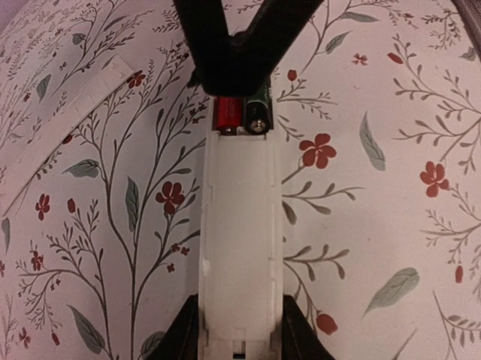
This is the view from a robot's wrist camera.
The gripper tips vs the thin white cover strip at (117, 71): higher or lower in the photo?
lower
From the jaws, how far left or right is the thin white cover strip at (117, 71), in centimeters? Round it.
left: 8
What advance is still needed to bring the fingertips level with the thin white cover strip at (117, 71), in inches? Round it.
4
